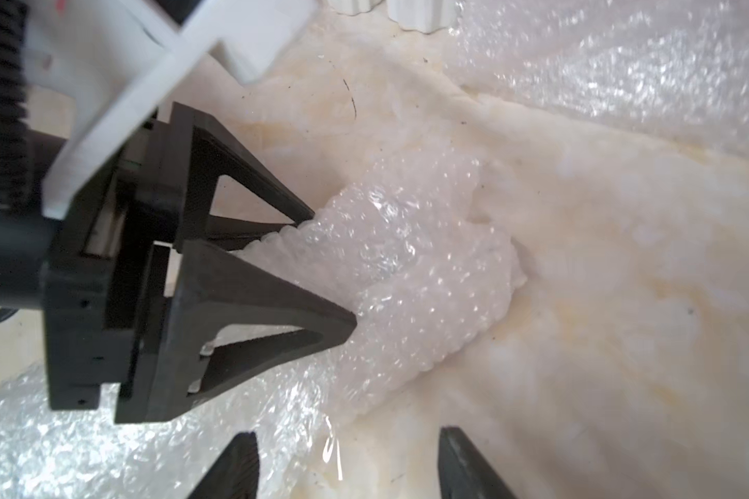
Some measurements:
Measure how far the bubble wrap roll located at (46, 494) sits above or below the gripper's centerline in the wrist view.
Down 0.039m.
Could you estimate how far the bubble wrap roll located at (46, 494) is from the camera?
0.126m.
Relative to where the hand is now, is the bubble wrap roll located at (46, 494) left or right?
Left.
